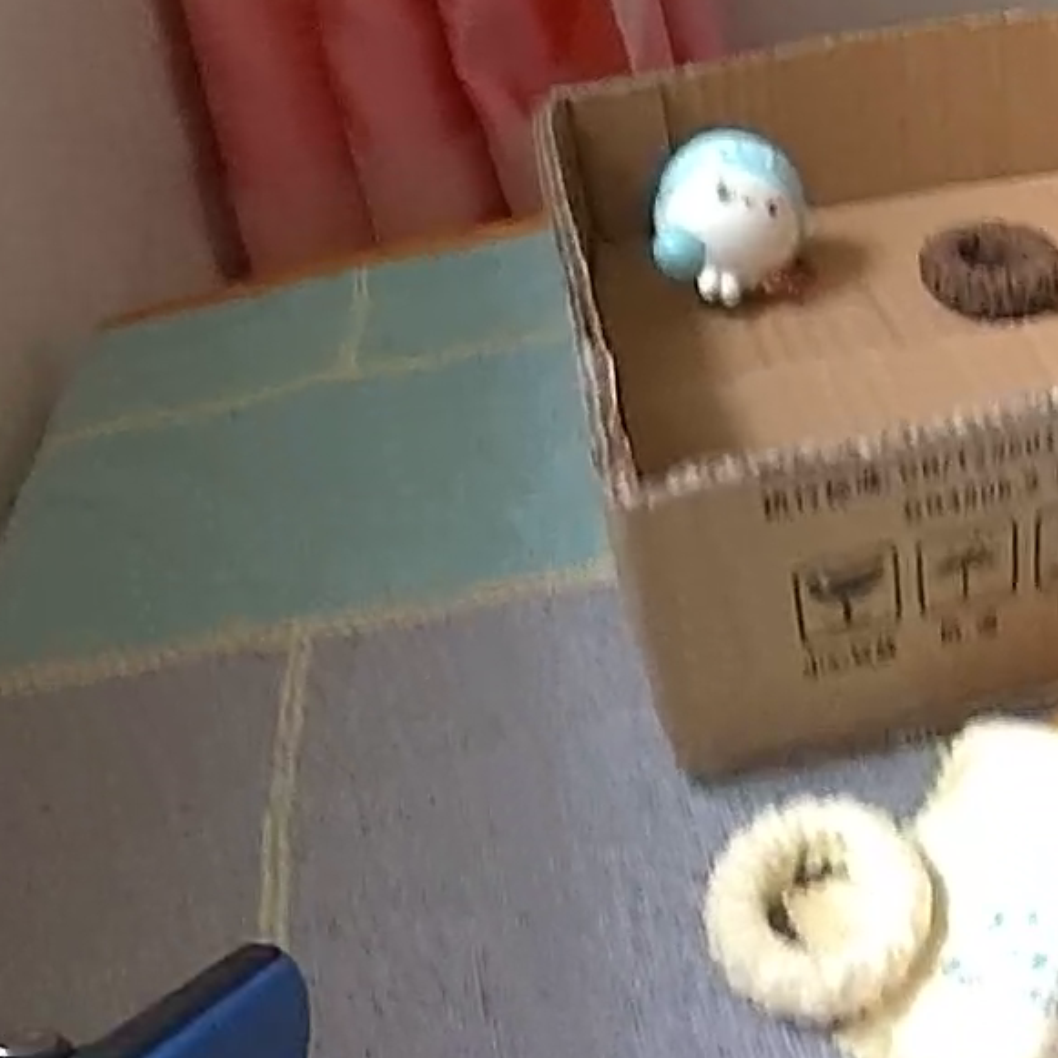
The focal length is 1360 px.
1. If I'm facing the camera, should I look to my right or left of the brown scrunchie at column 986, row 268 to find the cream scrunchie at column 824, row 900?
right
2. To push the cream scrunchie at column 824, row 900 toward the brown scrunchie at column 986, row 268, which side of the cream scrunchie at column 824, row 900 does my hand go on, left or right, from the camera's view?
left
